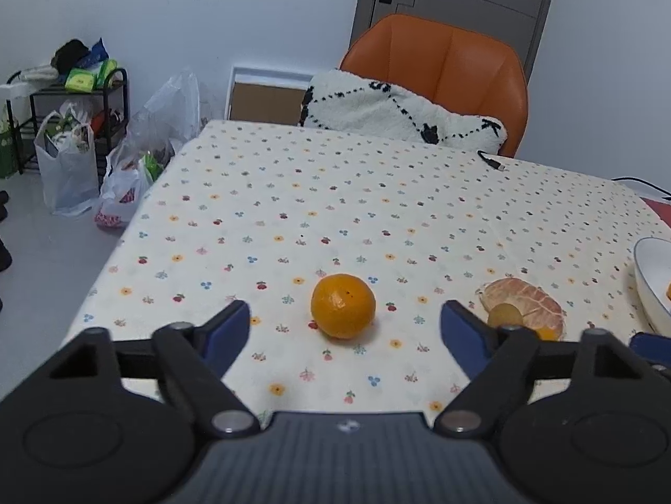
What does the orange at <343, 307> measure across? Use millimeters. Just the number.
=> 38
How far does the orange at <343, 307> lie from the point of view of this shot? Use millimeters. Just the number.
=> 213
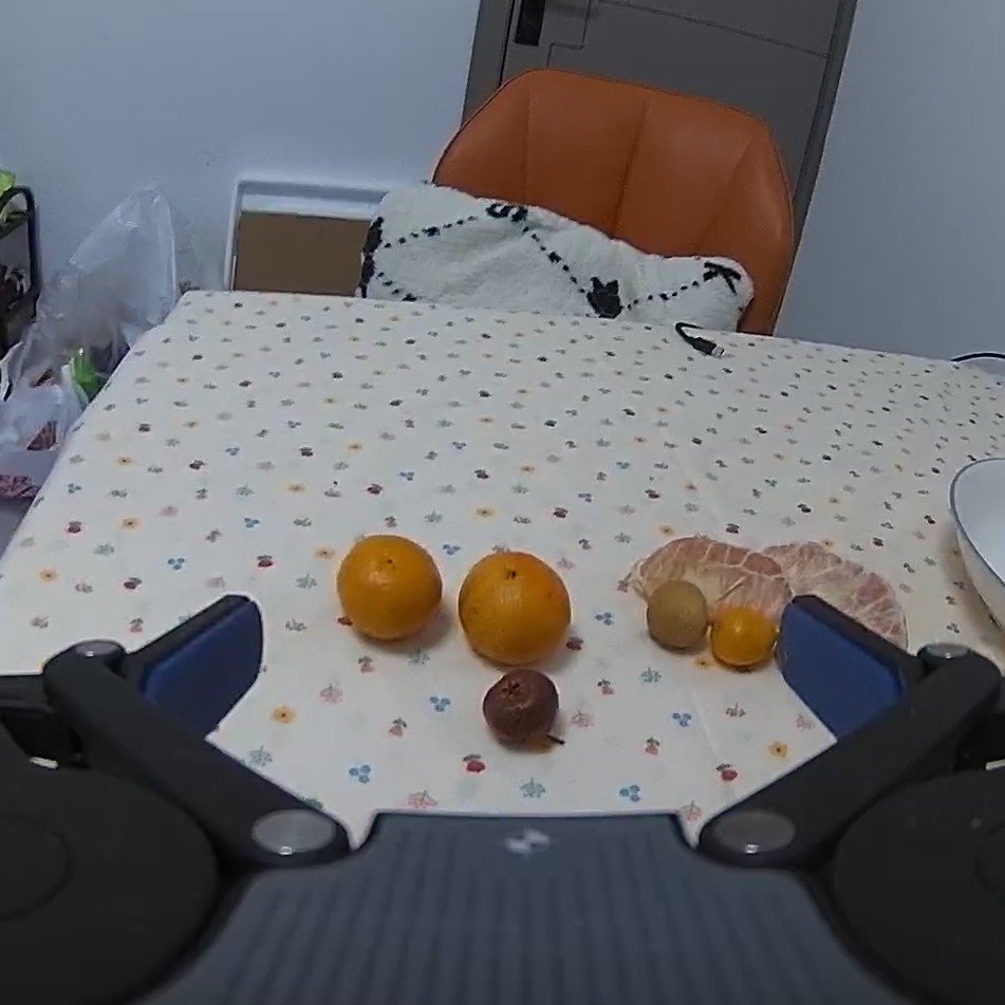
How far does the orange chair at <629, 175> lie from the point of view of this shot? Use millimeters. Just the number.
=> 1016
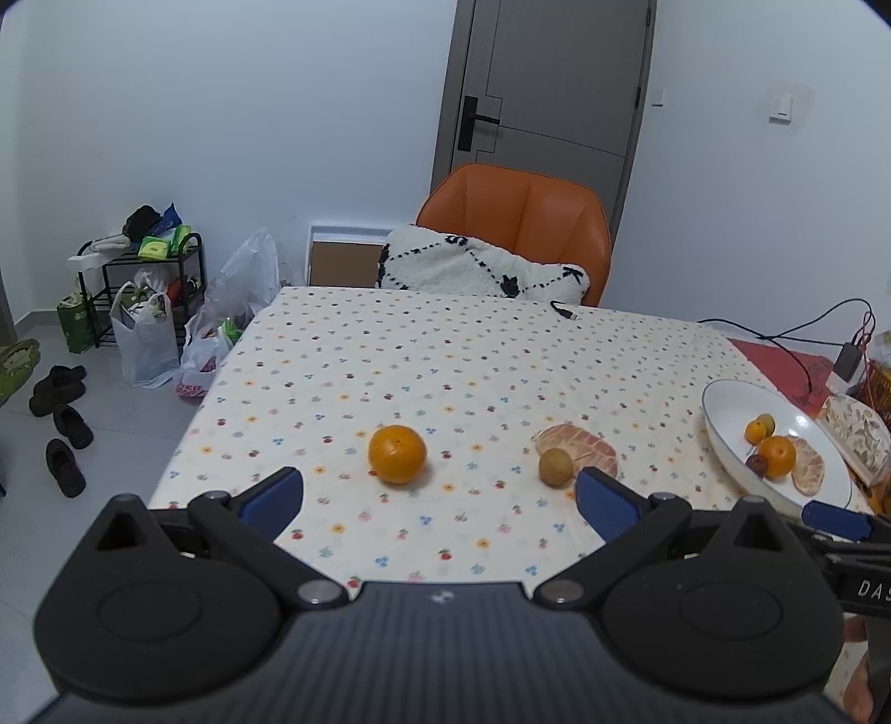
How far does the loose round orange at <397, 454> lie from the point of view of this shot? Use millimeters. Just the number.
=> 255
